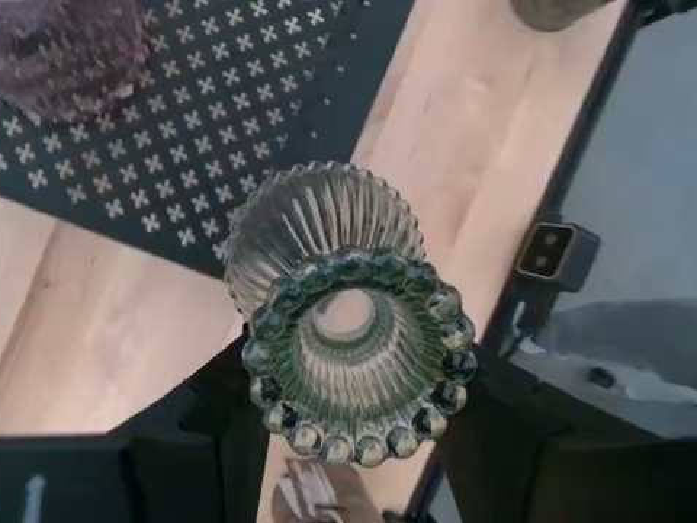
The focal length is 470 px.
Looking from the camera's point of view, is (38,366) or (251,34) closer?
(251,34)

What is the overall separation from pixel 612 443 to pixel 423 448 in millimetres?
371

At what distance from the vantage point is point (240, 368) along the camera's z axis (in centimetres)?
7.8

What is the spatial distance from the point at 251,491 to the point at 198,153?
0.512ft

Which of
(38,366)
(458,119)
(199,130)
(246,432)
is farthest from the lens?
(458,119)

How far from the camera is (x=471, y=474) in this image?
0.081 m

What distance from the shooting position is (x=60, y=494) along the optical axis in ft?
0.110

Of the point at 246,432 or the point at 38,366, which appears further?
the point at 38,366

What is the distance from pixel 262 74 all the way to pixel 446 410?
17.1cm

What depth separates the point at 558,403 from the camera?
0.070m

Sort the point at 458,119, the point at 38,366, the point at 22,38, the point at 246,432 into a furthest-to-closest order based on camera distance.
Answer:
the point at 458,119 > the point at 38,366 > the point at 22,38 > the point at 246,432

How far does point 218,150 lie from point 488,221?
0.259 m

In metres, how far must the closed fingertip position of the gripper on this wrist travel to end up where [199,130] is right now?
0.134

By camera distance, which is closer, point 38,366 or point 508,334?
point 38,366

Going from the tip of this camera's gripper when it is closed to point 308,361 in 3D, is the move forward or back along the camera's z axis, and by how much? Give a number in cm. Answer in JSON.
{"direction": "back", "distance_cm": 2.6}

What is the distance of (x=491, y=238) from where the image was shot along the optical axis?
398mm

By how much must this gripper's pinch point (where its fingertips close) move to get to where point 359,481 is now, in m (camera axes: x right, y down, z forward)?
(0.008, 0.150, 0.252)

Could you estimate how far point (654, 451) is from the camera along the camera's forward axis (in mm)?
45

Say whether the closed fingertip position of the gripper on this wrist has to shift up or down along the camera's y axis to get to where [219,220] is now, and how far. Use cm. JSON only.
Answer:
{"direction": "up", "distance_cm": 3.8}

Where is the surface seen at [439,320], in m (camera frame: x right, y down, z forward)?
(0.015, 0.010, 0.082)

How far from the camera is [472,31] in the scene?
377mm

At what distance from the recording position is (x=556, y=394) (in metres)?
0.075

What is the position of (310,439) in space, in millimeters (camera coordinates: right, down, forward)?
(-7, 30, 78)

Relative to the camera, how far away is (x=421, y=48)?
36.7cm

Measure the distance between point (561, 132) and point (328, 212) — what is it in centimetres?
37.6

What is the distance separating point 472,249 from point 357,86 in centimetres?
21.5

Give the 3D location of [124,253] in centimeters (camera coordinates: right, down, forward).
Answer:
(-15.8, -0.6, 31.8)
